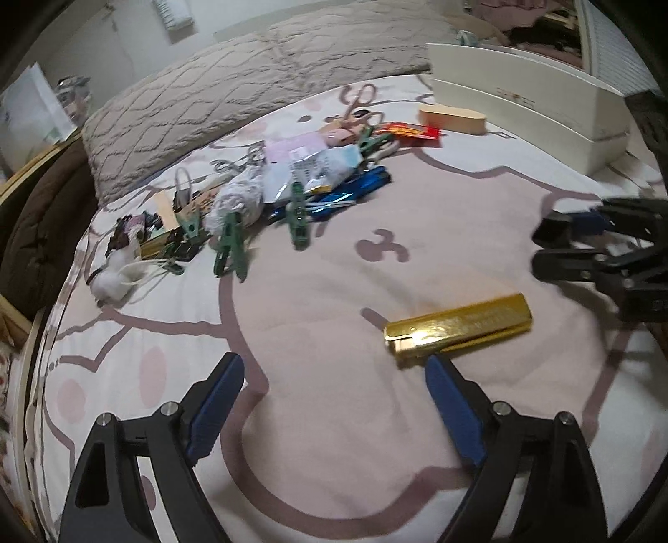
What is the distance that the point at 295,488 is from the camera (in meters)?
0.09

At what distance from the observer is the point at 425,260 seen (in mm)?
146

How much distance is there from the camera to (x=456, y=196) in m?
0.18

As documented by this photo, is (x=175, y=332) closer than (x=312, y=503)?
No

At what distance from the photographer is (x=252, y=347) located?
14.4 cm

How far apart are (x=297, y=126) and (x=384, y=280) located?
1.127 ft

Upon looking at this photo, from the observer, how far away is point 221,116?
497mm

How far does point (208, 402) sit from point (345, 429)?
0.06 m

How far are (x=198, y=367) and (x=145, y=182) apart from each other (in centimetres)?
48.2

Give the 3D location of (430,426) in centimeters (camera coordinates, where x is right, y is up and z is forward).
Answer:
(4.2, -6.0, 9.2)

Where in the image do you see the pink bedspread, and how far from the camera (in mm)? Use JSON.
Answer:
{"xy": [334, 293], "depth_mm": 152}

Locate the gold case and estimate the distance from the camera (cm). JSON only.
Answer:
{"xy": [458, 331], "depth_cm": 11.0}

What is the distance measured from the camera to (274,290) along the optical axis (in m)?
0.17

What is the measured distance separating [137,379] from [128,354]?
0.101 feet

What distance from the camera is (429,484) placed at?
74mm

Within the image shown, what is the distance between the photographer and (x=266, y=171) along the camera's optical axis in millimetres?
222

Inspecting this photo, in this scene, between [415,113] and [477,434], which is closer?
[477,434]

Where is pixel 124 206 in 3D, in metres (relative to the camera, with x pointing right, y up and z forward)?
(-0.392, 0.152, 0.351)

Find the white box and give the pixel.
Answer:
(530, 121)

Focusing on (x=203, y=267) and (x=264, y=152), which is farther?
(x=264, y=152)
